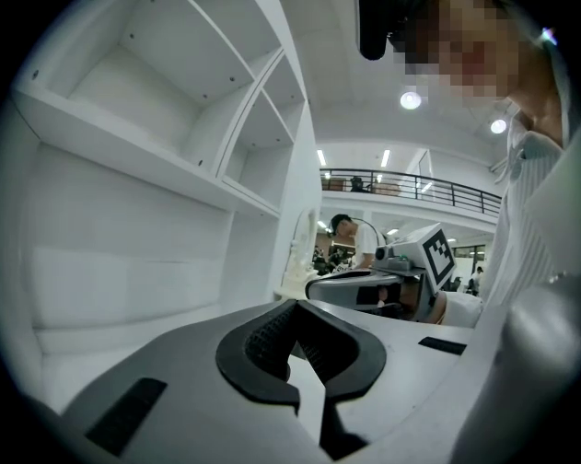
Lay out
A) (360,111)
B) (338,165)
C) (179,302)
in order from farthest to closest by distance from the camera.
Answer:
(338,165)
(360,111)
(179,302)

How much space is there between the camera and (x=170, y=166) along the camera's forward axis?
178mm

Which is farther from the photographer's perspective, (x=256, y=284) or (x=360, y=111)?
(x=360, y=111)

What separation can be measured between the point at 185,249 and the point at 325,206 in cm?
382.3

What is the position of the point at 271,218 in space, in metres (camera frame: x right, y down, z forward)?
(-0.073, -0.051, 0.524)

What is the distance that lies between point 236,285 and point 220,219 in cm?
28.9

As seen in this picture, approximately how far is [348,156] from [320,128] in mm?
1273

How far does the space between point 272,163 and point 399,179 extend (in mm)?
4425

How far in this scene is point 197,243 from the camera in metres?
0.467

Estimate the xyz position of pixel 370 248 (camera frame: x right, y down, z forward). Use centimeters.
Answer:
(64.5, 13.0, 102.8)

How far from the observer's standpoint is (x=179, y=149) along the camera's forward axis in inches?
13.09

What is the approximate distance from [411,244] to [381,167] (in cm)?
507.7

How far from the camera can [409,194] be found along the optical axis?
10.424ft

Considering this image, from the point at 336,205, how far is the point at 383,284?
3882mm

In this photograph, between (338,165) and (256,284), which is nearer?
(256,284)

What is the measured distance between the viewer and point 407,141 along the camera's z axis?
2835 millimetres

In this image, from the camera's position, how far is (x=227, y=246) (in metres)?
0.597

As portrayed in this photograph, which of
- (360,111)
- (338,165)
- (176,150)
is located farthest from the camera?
(338,165)

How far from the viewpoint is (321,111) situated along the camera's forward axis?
346.1 cm

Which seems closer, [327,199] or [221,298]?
[221,298]

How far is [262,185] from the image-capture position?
54.6 cm

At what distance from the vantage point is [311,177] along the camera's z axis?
1575mm

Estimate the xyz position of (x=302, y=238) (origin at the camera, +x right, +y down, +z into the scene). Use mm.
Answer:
(123, 71, 1420)
